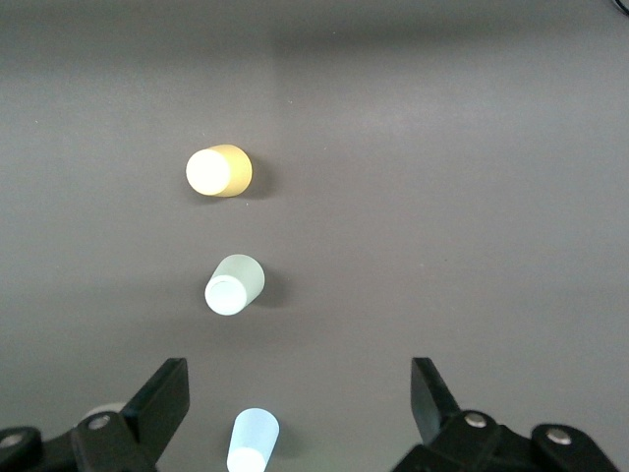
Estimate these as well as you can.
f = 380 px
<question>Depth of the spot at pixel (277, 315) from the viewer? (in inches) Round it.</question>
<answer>about 24 inches</answer>
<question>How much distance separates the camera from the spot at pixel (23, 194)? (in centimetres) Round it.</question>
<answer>about 57 centimetres</answer>
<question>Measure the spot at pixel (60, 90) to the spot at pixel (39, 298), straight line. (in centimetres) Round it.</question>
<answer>about 32 centimetres</answer>
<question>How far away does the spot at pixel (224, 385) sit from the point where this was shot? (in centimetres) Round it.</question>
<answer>about 62 centimetres</answer>
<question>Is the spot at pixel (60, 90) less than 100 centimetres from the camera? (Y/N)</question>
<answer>Y</answer>
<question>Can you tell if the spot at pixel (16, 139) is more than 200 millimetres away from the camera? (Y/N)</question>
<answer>Y</answer>
